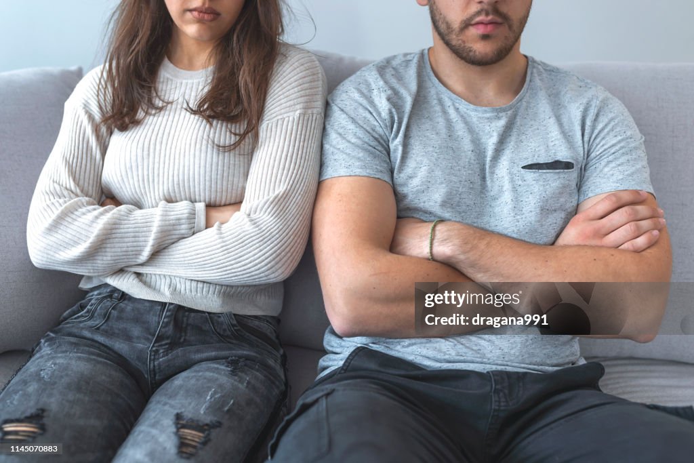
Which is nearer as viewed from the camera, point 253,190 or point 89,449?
point 89,449

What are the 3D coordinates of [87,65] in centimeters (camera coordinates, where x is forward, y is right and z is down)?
(206, -80, -51)

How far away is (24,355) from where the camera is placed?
1593 millimetres

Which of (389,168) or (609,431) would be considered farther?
(389,168)

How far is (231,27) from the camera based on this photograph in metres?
1.55

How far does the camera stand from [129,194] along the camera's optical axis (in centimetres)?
151

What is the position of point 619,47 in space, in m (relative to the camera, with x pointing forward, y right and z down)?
(2.06, 0.84, -0.57)

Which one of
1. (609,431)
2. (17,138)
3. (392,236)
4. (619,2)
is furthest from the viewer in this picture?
(619,2)

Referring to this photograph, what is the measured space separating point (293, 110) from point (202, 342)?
0.53m

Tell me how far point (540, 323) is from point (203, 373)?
0.67 meters

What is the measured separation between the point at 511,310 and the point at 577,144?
41 cm

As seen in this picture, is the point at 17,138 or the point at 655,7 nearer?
the point at 17,138

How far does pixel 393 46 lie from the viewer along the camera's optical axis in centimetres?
205

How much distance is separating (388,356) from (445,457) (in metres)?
0.26

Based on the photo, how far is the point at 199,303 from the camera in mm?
1408

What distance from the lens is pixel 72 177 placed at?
147 centimetres

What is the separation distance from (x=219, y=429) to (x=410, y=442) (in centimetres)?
35

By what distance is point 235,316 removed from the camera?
1.45 m

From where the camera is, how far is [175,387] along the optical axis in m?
1.26

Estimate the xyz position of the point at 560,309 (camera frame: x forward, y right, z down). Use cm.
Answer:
(131, 42, 15)

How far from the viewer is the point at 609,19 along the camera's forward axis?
2.03m

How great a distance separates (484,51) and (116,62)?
0.86 meters

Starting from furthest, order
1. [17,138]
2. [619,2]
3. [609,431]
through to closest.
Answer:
[619,2]
[17,138]
[609,431]
